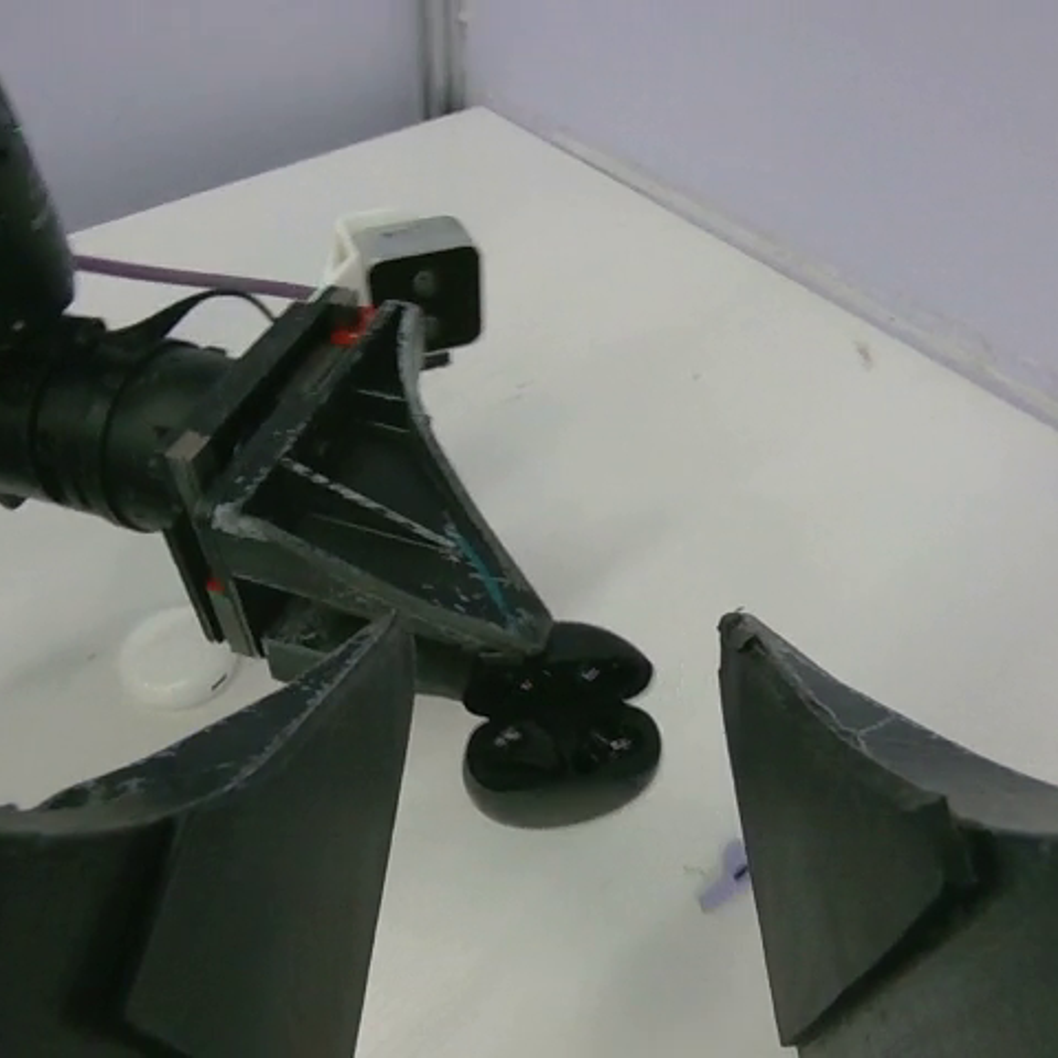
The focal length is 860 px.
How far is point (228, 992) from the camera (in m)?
0.071
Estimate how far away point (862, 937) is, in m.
0.077
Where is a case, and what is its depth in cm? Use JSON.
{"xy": [560, 715], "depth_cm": 20.7}
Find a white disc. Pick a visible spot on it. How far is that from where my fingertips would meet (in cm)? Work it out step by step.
Where the fingertips would meet: at (566, 629), depth ~ 14.9 cm
White disc: at (170, 664), depth ~ 36.6 cm
Forward = object depth - fingertip depth = 36.6 - 14.9 = 21.7 cm
Right of the fingertips ~ -17.2 cm
Down from the fingertips ~ 4.0 cm
Distance = sqrt(forward**2 + right**2 + down**2) = sqrt(21.7**2 + (-17.2)**2 + 4.0**2) = 28.0 cm
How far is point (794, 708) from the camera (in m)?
0.101
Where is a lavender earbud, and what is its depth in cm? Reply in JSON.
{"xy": [721, 880], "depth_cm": 34.2}
